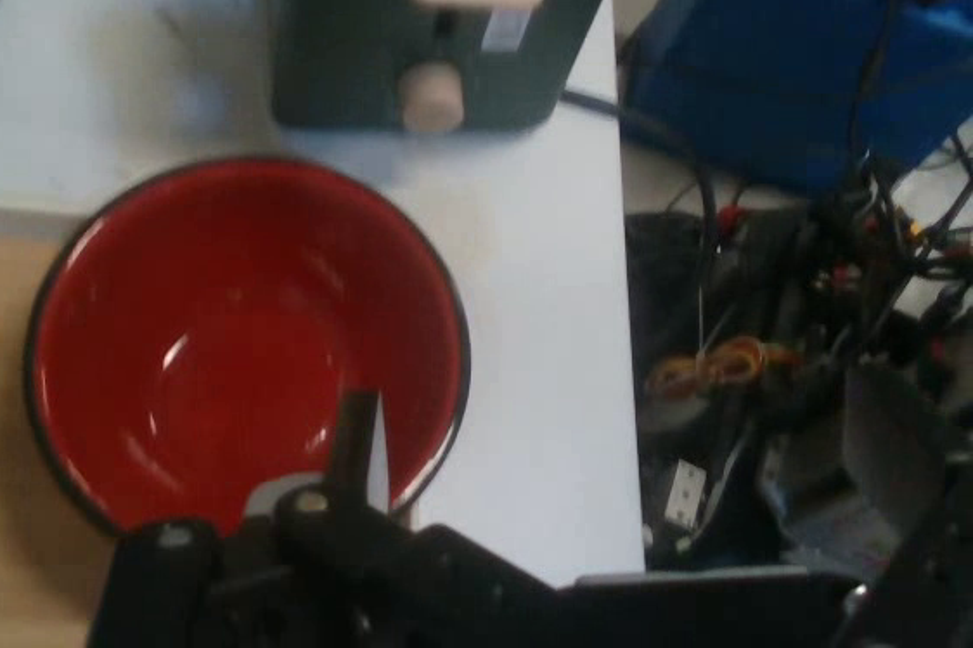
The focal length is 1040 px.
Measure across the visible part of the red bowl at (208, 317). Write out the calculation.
Real size ≈ 15.8 cm
Edges: (25, 372), (462, 315)
Apparent size = sqrt((462 - 25)^2 + (372 - 315)^2) = 441 px
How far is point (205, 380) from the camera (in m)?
0.42
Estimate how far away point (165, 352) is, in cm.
42.1
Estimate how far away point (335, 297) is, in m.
0.43
